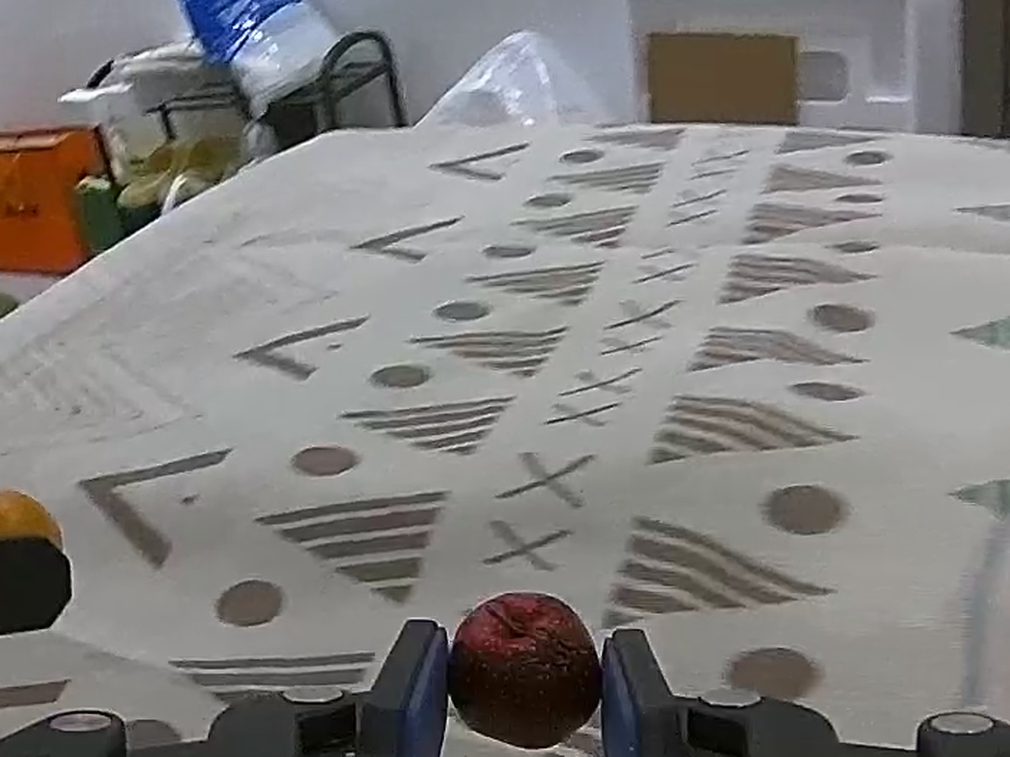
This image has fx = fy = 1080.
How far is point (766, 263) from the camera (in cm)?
34.9
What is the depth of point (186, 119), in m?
1.987
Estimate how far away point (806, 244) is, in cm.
36.3
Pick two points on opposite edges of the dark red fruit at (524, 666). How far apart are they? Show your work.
True span ~ 2.0 cm
Opposite edges: (524, 593), (524, 747)
Apparent span = 747 - 593 = 154 px
